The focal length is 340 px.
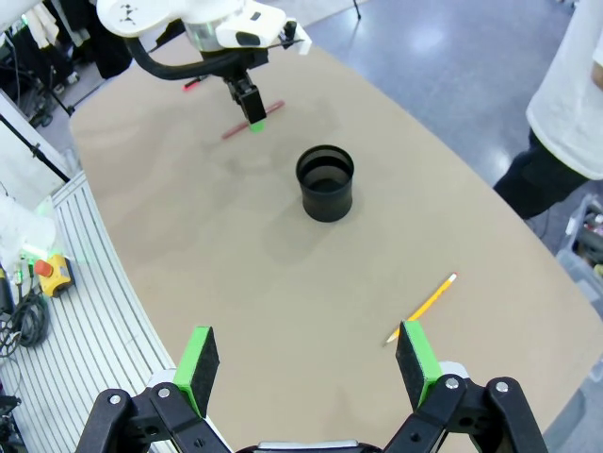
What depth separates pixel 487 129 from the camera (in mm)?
1677

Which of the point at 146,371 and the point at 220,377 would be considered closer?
the point at 220,377

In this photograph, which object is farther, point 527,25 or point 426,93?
point 527,25

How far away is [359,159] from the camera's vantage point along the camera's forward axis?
589 mm

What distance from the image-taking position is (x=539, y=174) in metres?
0.795

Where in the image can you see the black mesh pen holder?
(324, 182)

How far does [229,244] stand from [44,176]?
4.262 feet

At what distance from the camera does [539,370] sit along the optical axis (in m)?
0.422

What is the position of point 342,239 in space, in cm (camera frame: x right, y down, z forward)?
(6.3, 0.6, 53.8)

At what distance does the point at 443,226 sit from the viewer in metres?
0.527

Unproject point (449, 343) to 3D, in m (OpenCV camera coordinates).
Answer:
(0.218, 0.160, 0.460)

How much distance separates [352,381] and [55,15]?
199.8 centimetres

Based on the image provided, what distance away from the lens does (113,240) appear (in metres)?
0.583

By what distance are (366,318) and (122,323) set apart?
20.60 inches

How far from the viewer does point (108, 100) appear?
2.414 feet

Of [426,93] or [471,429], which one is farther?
[426,93]

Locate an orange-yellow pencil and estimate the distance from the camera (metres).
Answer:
(420,309), 0.478 metres

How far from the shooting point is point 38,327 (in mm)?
649

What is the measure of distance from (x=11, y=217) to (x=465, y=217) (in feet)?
3.179
